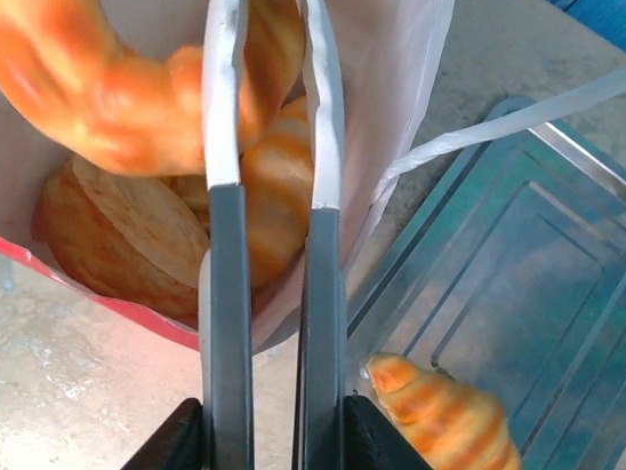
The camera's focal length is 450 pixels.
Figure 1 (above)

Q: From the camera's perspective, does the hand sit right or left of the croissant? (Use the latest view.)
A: Left.
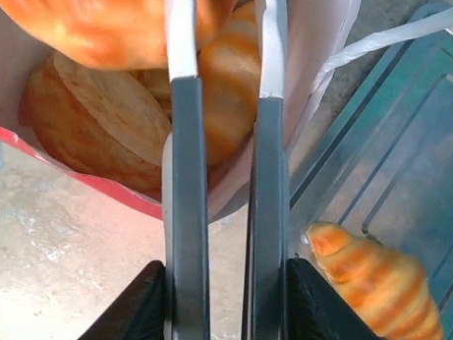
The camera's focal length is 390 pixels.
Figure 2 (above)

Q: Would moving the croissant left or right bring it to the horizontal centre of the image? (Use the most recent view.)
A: Left.
